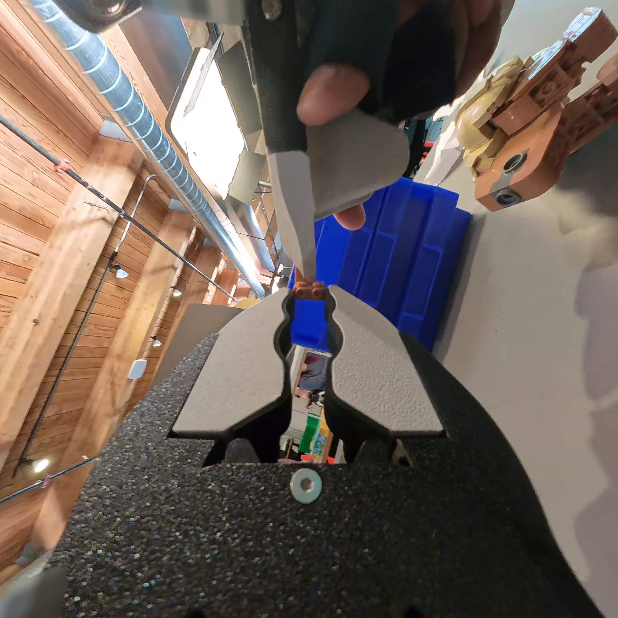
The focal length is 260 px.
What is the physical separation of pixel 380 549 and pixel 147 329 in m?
3.987

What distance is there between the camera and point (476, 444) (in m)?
0.060

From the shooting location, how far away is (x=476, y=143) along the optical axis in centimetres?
17.8

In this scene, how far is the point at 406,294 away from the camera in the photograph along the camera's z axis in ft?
0.920

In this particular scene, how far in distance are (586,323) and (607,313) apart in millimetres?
10

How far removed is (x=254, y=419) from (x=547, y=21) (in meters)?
0.435

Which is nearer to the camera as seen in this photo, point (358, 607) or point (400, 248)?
point (358, 607)

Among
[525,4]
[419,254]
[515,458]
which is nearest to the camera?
[515,458]

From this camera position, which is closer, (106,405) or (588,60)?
(588,60)

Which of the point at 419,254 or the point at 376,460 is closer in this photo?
the point at 376,460

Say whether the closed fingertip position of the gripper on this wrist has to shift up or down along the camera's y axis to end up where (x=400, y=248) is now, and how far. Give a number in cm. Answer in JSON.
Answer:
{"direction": "up", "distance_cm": 5.6}

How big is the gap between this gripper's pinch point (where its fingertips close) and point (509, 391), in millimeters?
152

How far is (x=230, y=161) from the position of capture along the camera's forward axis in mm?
775

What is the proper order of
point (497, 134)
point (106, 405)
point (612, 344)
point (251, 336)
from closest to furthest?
1. point (251, 336)
2. point (612, 344)
3. point (497, 134)
4. point (106, 405)

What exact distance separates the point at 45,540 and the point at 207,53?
487.4cm

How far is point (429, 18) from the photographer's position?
9.2 centimetres

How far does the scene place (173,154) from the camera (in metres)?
2.356

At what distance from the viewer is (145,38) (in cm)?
187.2

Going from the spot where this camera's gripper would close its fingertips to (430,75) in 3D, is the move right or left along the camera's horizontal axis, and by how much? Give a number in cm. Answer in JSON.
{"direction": "right", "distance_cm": 4.7}

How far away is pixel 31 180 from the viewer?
205.9cm

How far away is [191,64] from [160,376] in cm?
76.7

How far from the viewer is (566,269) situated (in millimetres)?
156

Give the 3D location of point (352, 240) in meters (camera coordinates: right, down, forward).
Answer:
(0.047, -0.074, 0.282)

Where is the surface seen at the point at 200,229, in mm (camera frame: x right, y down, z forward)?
(-1901, -1393, 4551)

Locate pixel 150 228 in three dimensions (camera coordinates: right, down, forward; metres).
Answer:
(-2.124, -1.078, 3.467)

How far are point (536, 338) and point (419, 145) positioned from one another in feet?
9.220

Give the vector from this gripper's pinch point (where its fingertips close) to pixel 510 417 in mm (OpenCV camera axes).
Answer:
(130, 79, 22)
